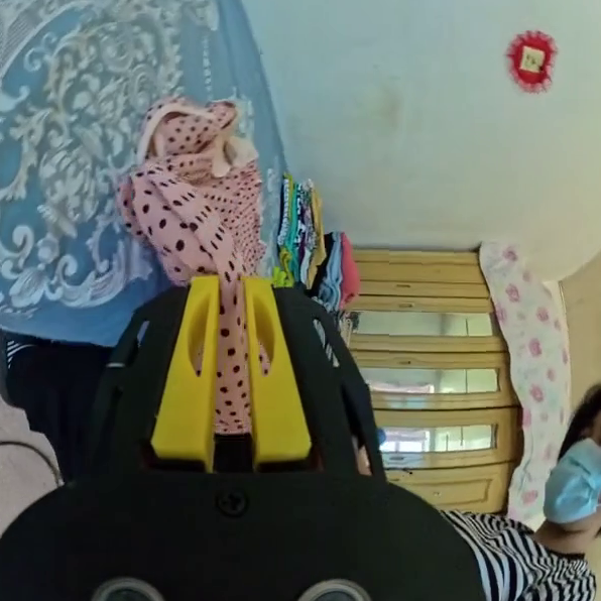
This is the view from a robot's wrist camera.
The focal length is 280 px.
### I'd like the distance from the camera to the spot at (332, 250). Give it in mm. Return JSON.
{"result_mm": 1565}

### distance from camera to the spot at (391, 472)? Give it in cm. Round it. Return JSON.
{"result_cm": 167}

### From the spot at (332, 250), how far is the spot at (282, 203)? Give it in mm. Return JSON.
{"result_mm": 480}

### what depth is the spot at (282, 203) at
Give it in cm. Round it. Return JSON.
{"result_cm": 118}

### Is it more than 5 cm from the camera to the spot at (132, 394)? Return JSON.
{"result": true}

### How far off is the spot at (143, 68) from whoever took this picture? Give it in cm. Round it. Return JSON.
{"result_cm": 25}

